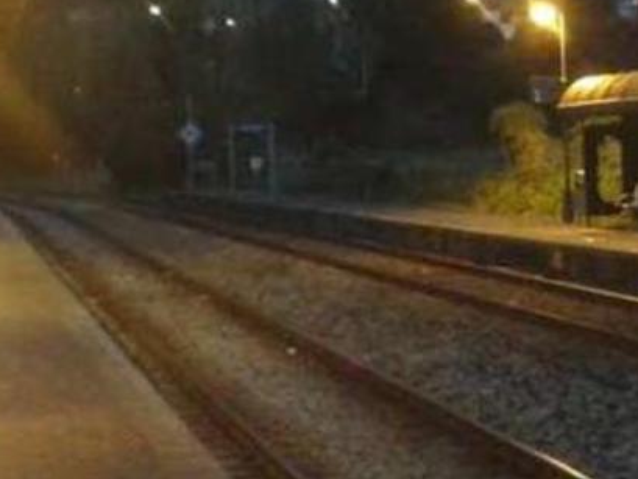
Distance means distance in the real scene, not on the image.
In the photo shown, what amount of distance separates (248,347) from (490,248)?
17329mm

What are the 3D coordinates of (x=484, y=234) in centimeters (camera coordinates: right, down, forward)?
(279, -8, 4247)

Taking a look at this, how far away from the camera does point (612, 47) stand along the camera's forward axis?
78311 mm

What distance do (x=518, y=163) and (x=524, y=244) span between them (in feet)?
41.7

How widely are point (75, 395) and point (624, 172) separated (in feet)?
82.6

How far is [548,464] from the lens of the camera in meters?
14.2

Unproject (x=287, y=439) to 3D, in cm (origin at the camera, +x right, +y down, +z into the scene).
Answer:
(-21, 136, 1716)

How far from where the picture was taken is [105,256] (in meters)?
46.1

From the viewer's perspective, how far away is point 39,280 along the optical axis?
119ft

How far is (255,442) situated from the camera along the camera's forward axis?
53.2ft

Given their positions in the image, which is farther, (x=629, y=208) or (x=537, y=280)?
(x=629, y=208)

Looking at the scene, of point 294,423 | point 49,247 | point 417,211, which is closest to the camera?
point 294,423

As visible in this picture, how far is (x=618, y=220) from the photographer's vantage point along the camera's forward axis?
140 feet

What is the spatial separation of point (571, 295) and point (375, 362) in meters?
8.16

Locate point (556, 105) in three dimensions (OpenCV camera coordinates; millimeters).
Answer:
(4511, -2555, 47717)

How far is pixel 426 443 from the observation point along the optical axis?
1657 centimetres

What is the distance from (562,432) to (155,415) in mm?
3013

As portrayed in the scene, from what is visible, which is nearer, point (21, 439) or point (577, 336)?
point (21, 439)

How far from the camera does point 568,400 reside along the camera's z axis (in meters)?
18.9

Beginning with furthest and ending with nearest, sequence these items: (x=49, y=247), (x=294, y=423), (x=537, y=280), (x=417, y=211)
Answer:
(x=417, y=211)
(x=49, y=247)
(x=537, y=280)
(x=294, y=423)

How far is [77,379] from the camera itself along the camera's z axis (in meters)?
20.7

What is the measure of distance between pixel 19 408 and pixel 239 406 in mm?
1775
